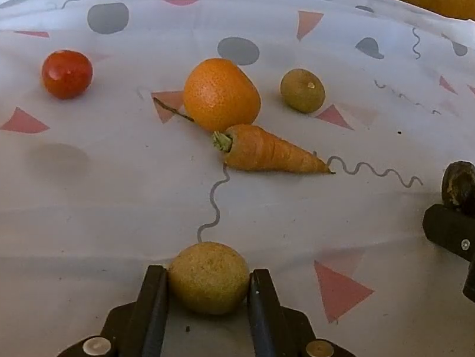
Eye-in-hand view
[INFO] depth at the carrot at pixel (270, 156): 6.3 in.
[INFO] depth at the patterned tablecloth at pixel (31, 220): 5.0 in.
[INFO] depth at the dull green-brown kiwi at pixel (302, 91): 8.0 in.
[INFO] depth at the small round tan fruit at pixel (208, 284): 4.3 in.
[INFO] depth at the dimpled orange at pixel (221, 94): 6.6 in.
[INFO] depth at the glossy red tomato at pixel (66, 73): 6.9 in.
